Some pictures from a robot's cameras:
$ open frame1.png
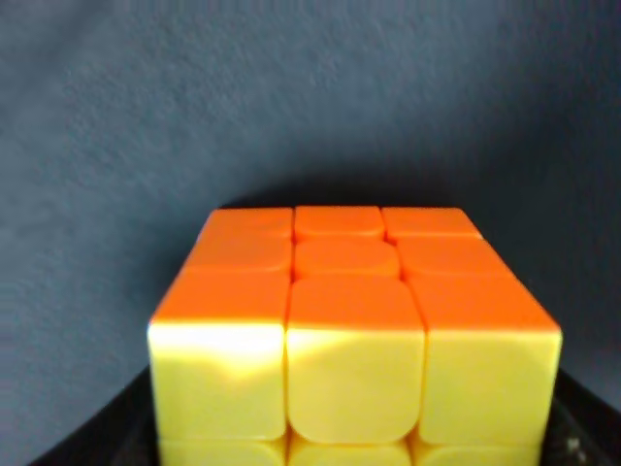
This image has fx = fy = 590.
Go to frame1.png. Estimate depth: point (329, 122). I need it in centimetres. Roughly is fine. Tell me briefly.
Approximately 12cm.
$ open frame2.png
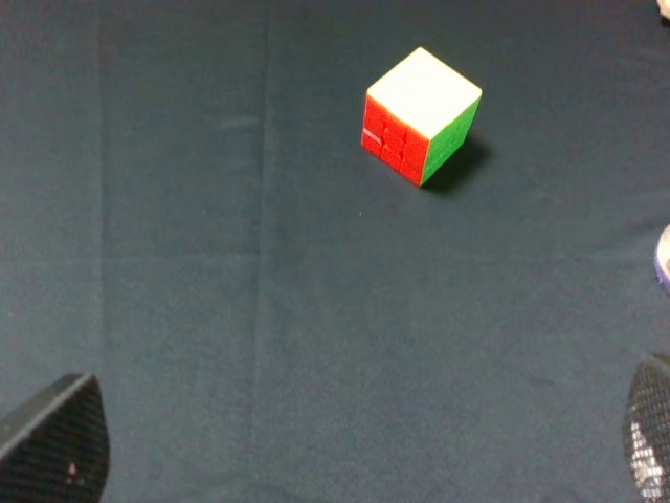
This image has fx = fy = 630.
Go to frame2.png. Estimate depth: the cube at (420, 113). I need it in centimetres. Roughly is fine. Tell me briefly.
It's about 34cm away.
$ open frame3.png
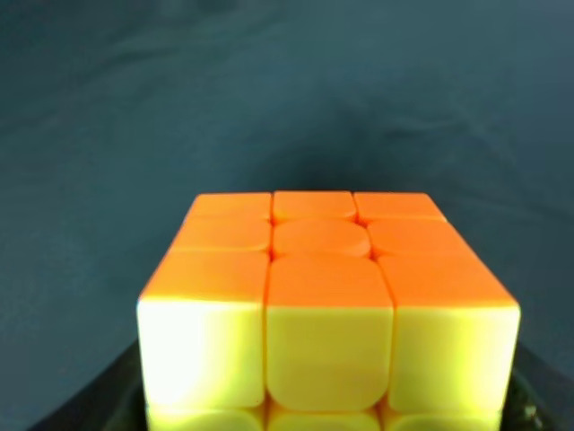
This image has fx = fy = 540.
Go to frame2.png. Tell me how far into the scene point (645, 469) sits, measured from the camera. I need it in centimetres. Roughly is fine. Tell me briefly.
Roughly 9cm.
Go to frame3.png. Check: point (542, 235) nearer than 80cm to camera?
yes
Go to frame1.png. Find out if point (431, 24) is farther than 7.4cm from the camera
yes
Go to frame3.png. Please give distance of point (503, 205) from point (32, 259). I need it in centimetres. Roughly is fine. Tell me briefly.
My estimate is 29cm.
